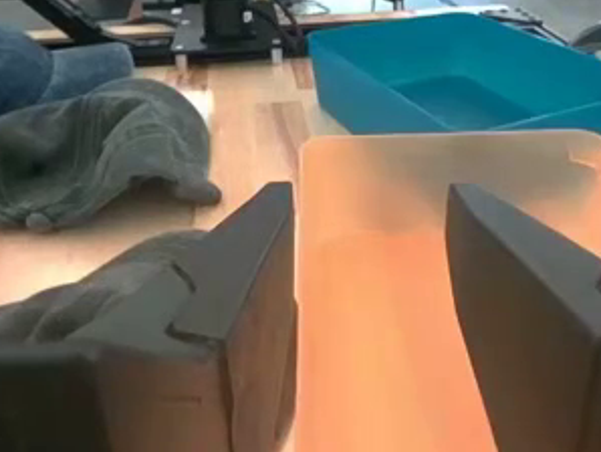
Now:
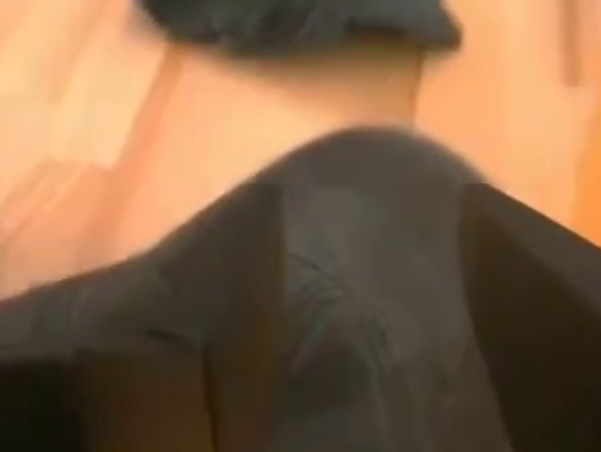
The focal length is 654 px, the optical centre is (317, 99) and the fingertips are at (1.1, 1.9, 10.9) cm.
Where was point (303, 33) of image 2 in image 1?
[97, 196]
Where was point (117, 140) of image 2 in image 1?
out of view
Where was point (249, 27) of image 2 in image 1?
[55, 203]
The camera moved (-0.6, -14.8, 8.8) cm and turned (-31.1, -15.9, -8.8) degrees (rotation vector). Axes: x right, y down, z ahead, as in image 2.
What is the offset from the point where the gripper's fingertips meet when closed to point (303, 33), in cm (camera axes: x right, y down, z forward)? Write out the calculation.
In image 1: (97, 196)
Lens distortion: small
With the camera's turn undone = (97, 196) rotated by (31.1, 15.9, 8.8) degrees = (296, -193)
Disparity in y = -193 - 33 = -226 px
Pixels from centre = -193 - 99 = -292 px
Depth = (focal length * move down - pixels from centre * move ahead) / disparity = (654 * (-14.8) - (-292) * 8.8) / (-226) = (-9679.2 - (-2569.6)) / (-226) = -7109.6 / (-226) = 31.5 cm
Right of the camera = (x - centre x) * depth / focal length = (303 - 317) * 31.5 / 654 = -0.7 cm
Down from the camera = (y - centre y) * depth / focal length = (33 - 99) * 31.5 / 654 = -3.2 cm
From the fingertips = (right, down, depth) - fingertips = (-0.7, -3.2, 31.5) - (1.1, 1.9, 10.9) = (-1.8, -5.1, 20.6) cm
Between the fingers? no
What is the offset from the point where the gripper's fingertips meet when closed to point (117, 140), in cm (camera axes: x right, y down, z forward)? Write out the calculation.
In image 1: out of view, so can't triangulate
Estimated depth ≈ 32.1 cm
Right of the camera = (x - centre x) * depth / focal length = (117 - 317) * 32.1 / 654 = -9.8 cm
Down from the camera = (y - centre y) * depth / focal length = (140 - 99) * 32.1 / 654 = 2.0 cm
From the fingertips = (right, down, depth) - fingertips = (-9.8, 2.0, 32.1) - (1.1, 1.9, 10.9) = (-10.9, 0.1, 21.2) cm
Between the fingers? no
